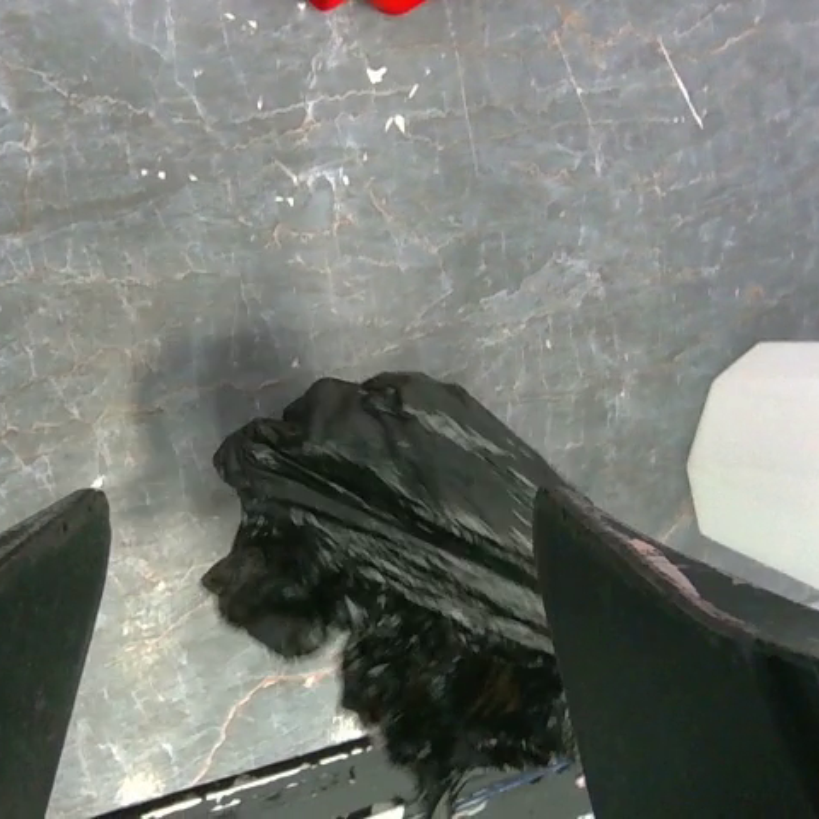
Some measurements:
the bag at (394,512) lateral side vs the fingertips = right
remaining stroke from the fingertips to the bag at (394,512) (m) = 0.065
